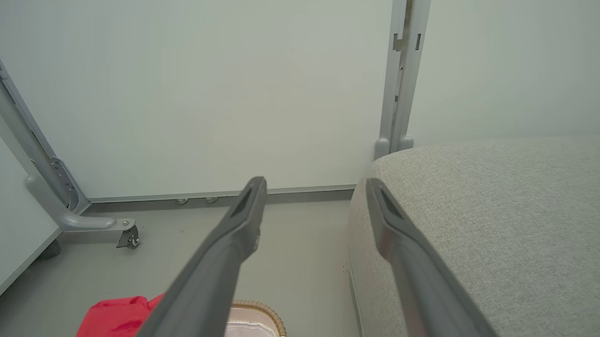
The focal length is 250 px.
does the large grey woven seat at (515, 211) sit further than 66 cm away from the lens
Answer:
no
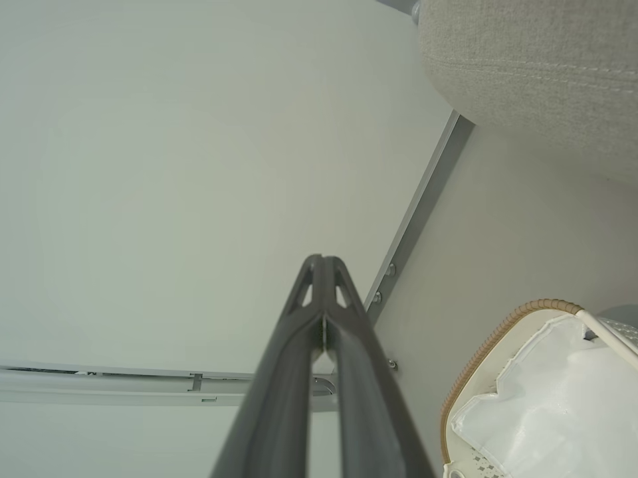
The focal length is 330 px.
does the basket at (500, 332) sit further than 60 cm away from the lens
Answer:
no
